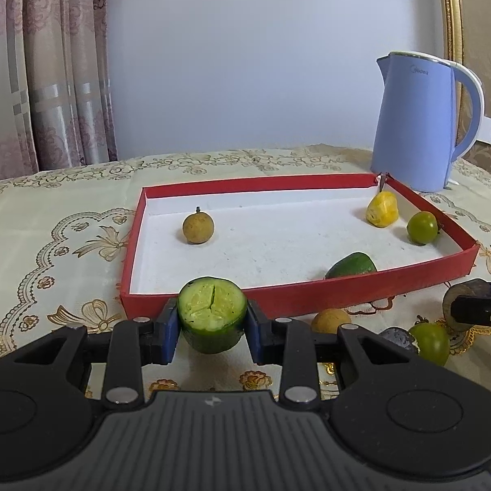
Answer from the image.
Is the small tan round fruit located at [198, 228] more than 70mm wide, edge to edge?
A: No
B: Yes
A

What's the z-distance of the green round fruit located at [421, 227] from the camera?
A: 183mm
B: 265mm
B

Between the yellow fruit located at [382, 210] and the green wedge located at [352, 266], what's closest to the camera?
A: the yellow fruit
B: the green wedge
B

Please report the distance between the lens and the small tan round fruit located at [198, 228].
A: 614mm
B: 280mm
B

